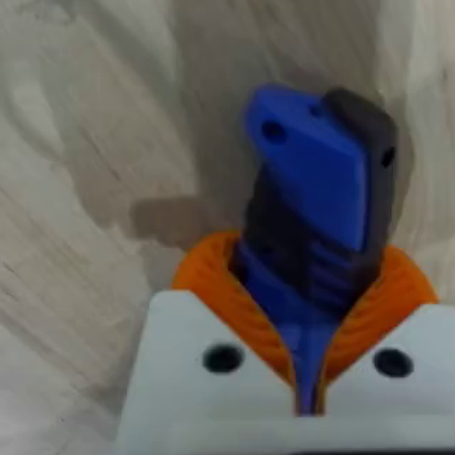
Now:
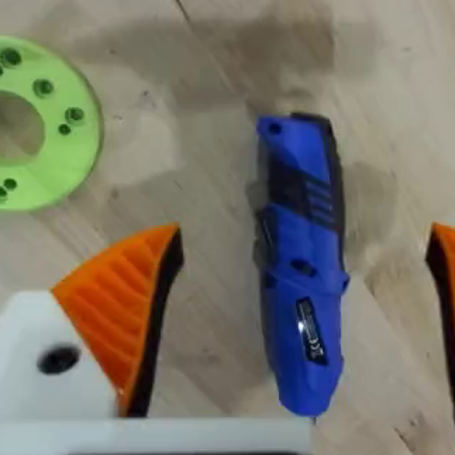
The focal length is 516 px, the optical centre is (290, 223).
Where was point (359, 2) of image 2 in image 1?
out of view
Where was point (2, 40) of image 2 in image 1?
out of view
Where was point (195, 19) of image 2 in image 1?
out of view
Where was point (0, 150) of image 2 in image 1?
out of view
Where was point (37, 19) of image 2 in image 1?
out of view
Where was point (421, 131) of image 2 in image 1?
out of view
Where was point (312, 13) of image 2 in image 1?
out of view
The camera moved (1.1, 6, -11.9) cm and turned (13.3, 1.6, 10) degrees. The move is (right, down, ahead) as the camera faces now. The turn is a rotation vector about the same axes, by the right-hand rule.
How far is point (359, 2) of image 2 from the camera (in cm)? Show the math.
In image 1: out of view, so can't triangulate
Depth by eye ≈ 27.3 cm
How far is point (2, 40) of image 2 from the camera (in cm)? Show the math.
In image 1: out of view, so can't triangulate
Depth by eye ≈ 21.7 cm
